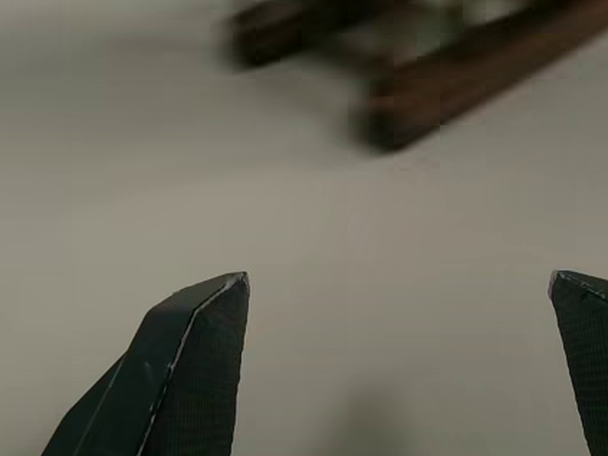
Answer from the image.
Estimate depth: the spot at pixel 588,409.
The depth is 0.085 m.

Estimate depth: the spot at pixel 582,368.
The depth is 0.088 m.

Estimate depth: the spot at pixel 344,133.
The depth is 0.226 m.

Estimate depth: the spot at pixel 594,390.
The depth is 0.083 m.

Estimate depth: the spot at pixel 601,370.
The depth is 0.081 m.

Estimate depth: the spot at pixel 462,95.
The depth is 0.223 m.

